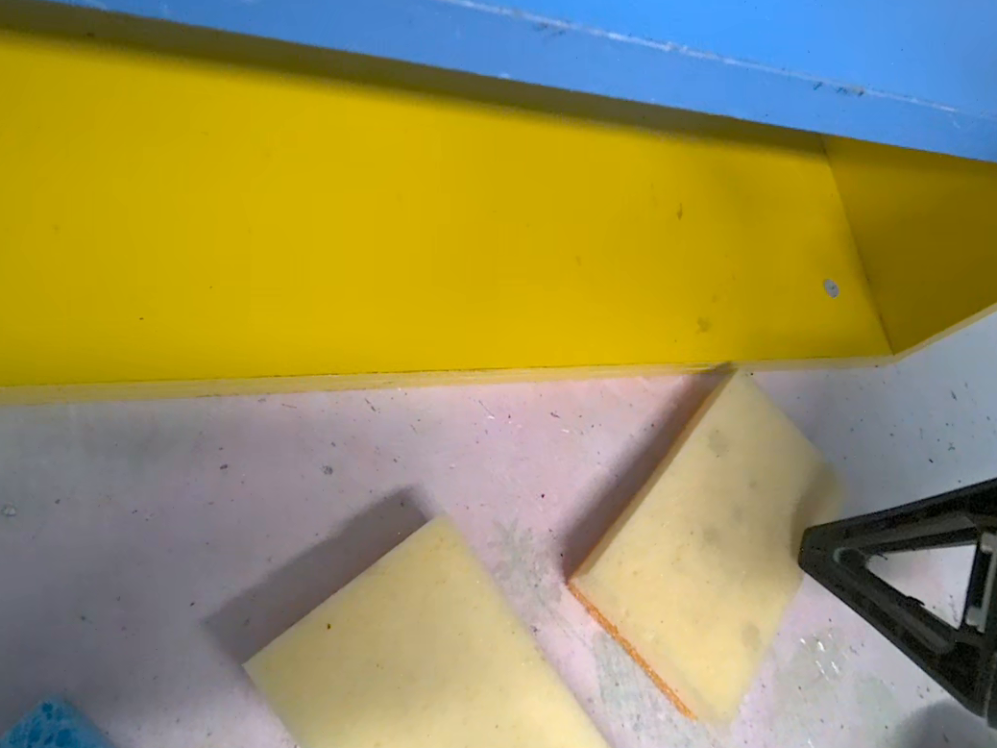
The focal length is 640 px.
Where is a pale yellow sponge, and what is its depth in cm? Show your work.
Pixel: (689, 579)
Opposite edges: (643, 487), (790, 600)
Size in pixels = sqrt((790 - 643)**2 + (600 - 487)**2) = 185 px
True size ~ 7.3 cm
Depth = focal length * true size / size in pixels = 640 * 7.3 / 185 = 25.3 cm
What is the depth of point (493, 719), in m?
0.196
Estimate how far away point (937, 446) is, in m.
0.344
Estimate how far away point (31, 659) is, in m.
0.172
